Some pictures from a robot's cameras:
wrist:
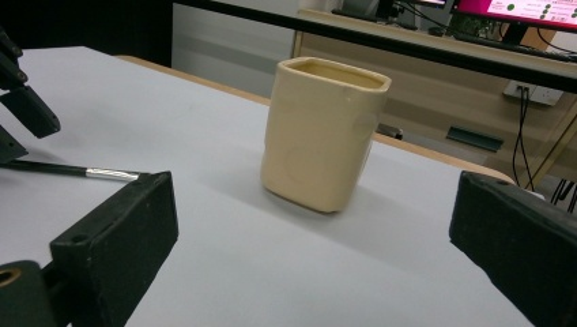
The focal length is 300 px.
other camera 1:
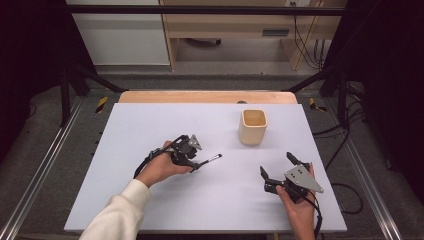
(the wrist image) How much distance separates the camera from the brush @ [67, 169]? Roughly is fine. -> approx. 233 mm
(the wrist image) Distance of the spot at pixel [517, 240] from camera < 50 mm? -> nope
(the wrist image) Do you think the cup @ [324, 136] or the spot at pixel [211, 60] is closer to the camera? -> the cup @ [324, 136]
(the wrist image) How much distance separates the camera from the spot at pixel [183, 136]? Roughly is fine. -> approx. 328 mm
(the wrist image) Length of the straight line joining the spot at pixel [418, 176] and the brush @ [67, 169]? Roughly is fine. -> approx. 344 mm
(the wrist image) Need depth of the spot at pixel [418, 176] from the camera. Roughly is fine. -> approx. 342 mm
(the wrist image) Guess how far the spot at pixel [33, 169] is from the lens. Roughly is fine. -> approx. 231 mm
